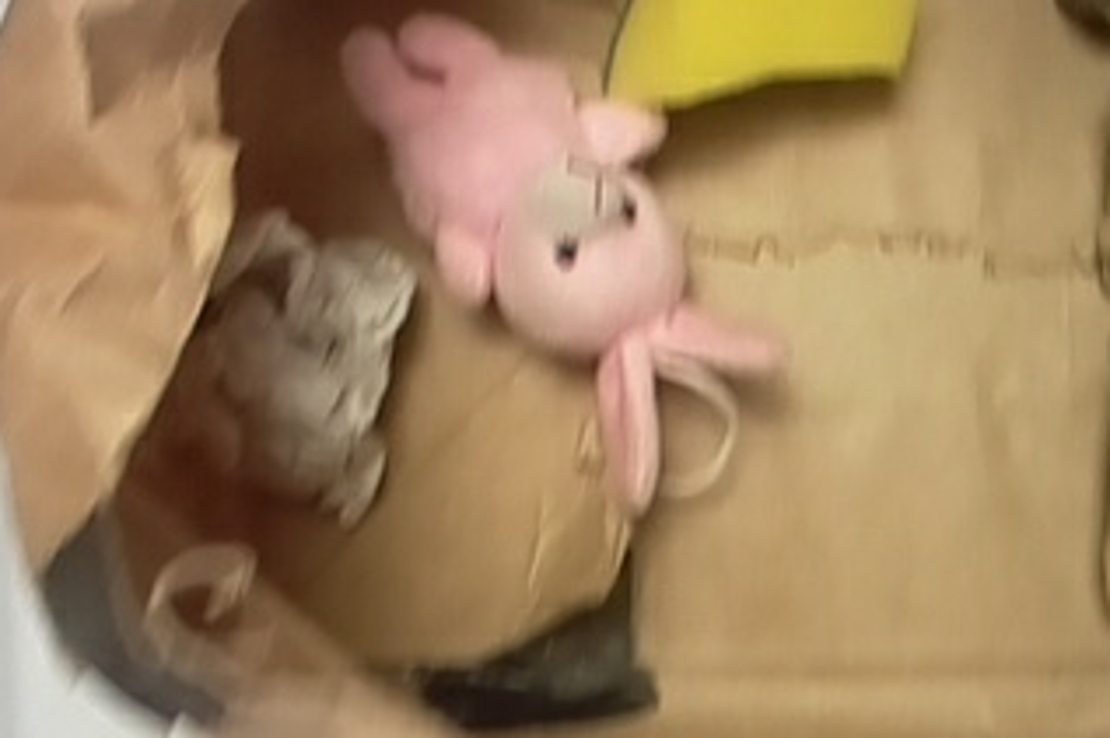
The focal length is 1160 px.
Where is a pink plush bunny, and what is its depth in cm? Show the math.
Position in the image: (512, 176)
Edges: (457, 299), (654, 193)
Span in the image = √((654 − 457)² + (299 − 193)²) = 224 px
Real span ≈ 4.5 cm
Distance from the camera = focal length × real span / span in the image = 1160 × 4.5 / 224 = 23.3 cm
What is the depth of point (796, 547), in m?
0.250
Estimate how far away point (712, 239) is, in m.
0.256
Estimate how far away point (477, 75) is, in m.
0.231
